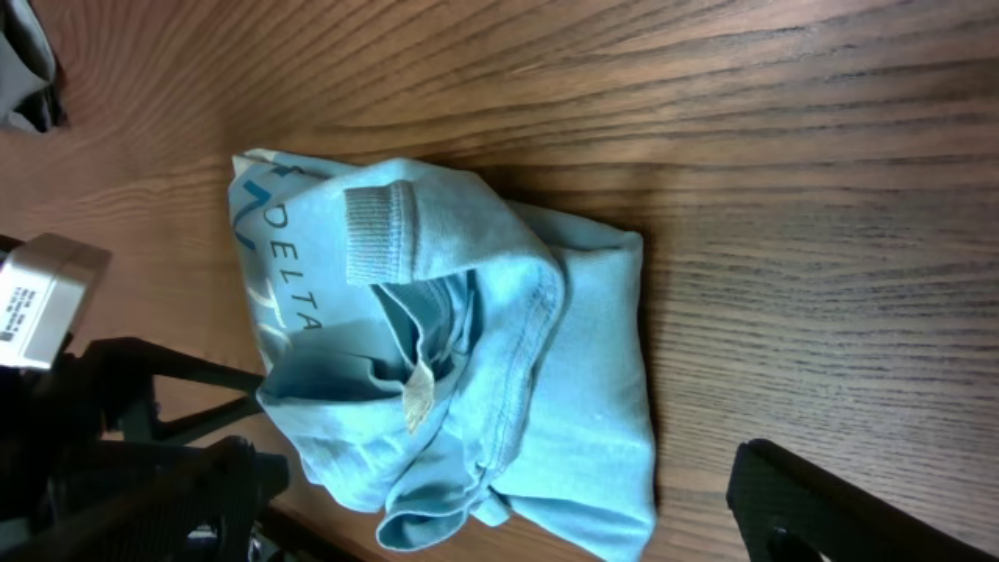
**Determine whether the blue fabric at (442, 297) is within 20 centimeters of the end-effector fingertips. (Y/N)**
Y

